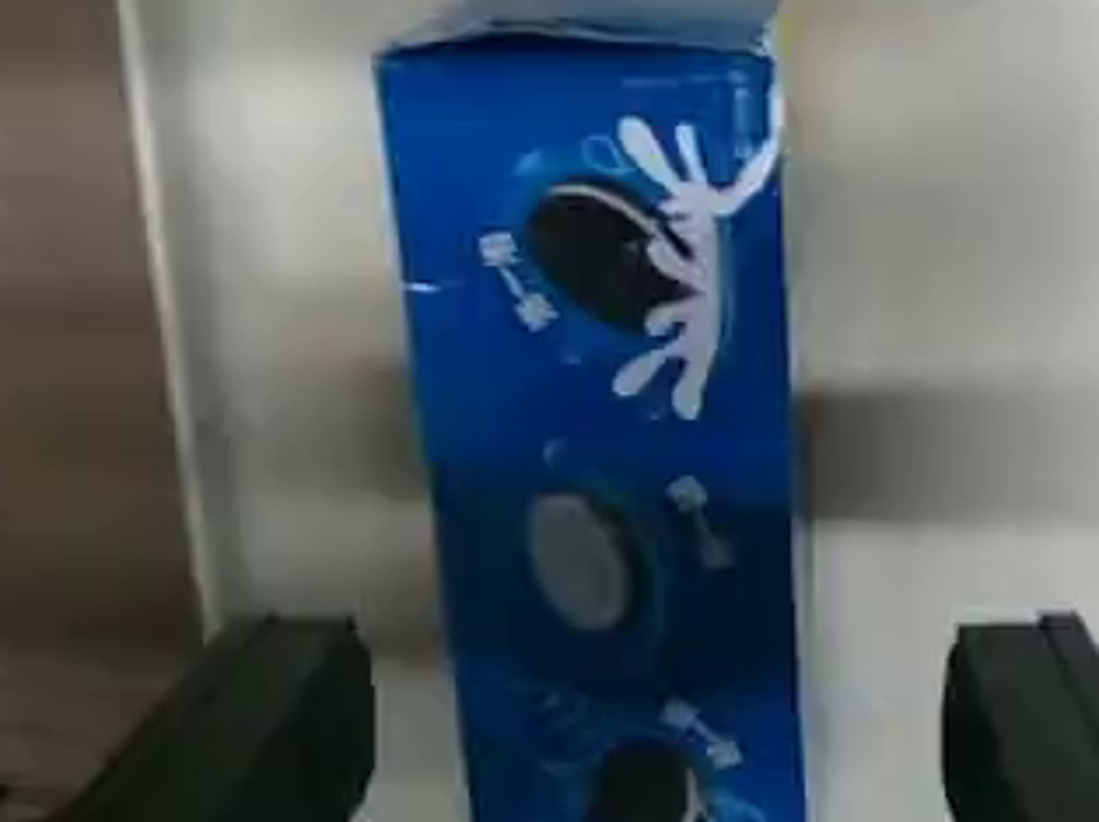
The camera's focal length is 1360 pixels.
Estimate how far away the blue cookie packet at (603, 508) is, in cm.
19.3
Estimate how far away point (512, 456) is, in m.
0.19
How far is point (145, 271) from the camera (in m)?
0.26
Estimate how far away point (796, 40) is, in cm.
22.6
